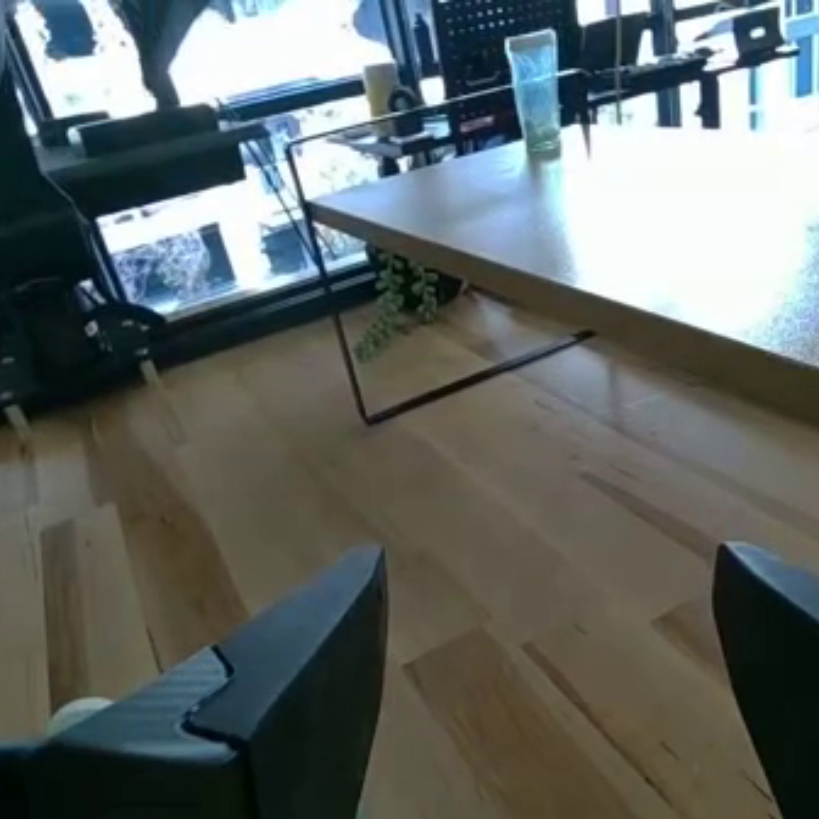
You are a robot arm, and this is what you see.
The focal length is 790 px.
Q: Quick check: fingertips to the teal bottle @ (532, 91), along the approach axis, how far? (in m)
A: 0.395 m
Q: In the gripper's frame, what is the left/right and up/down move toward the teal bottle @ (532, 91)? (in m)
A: 0.013 m right, 0.084 m up
